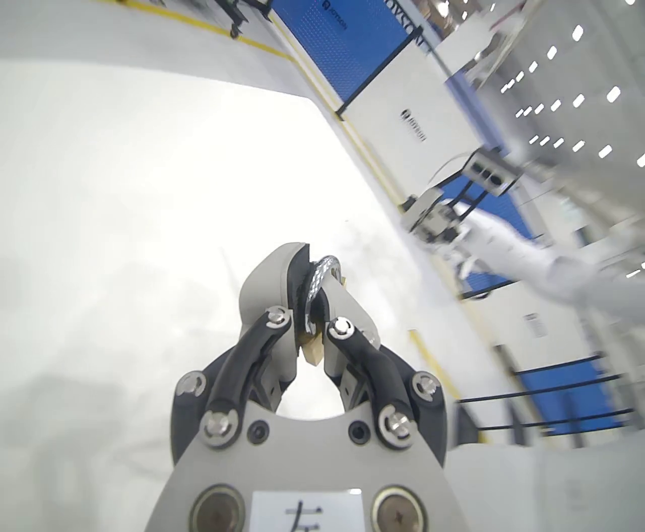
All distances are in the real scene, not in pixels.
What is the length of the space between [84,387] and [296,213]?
1.058 ft

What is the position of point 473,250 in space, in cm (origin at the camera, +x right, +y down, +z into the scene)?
(29.3, -3.0, 43.2)

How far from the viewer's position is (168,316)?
0.683 ft

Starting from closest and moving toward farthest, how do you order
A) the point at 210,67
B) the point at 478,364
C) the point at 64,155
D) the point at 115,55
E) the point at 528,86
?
the point at 64,155 < the point at 115,55 < the point at 210,67 < the point at 478,364 < the point at 528,86

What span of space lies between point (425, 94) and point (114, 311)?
332.5 centimetres

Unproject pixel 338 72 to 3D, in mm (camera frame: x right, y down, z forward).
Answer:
(283, -2278, 2722)

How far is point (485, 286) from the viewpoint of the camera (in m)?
3.254

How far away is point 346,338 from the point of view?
0.086 m

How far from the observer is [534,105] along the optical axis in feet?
10.899

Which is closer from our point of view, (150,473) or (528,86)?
(150,473)

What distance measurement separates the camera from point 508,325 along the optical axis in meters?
3.369

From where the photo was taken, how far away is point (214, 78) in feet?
5.035

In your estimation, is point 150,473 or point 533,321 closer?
point 150,473

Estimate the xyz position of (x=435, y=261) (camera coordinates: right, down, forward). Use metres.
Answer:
(1.646, -0.081, 3.231)

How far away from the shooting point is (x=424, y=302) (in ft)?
8.157

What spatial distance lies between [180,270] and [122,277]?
47 millimetres

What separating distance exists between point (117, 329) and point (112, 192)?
128 millimetres

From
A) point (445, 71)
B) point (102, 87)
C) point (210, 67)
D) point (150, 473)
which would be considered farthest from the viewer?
point (445, 71)

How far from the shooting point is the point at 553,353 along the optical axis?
320.3 centimetres

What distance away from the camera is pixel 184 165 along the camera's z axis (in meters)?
0.281

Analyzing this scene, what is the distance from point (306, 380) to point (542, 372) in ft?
15.623

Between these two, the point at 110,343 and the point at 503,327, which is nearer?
the point at 110,343

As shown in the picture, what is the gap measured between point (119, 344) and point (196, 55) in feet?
6.818
